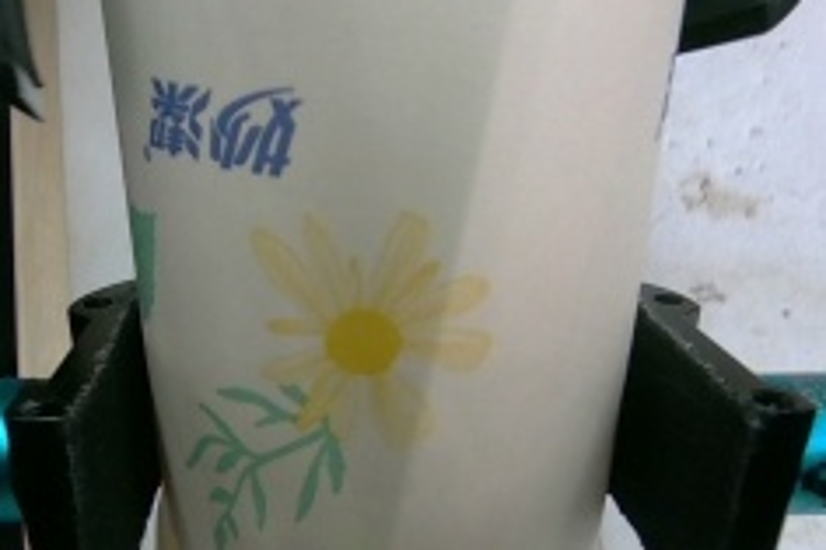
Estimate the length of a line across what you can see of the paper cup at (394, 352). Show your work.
Real span ~ 5.4 cm
Edge pixels: (148, 352), (624, 352)
Span in the image = 624 - 148 = 476 px
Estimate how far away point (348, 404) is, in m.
0.077
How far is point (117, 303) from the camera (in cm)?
10.1
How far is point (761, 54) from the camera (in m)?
0.231
